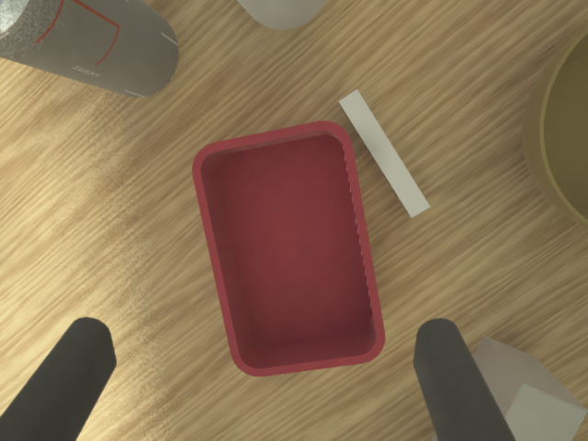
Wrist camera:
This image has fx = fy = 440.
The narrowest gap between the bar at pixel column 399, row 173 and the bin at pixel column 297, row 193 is 0.006 meters.
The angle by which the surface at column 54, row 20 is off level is 90°.
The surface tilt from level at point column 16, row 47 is 90°.
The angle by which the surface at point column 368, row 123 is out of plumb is 90°.
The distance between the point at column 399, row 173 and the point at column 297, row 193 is 0.061 meters.
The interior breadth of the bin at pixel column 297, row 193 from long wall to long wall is 0.077 meters.
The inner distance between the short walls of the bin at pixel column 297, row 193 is 0.123 meters.
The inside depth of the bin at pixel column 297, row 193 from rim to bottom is 0.036 meters.
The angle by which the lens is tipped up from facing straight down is 10°.
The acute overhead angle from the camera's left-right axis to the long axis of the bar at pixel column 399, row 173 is 57°.
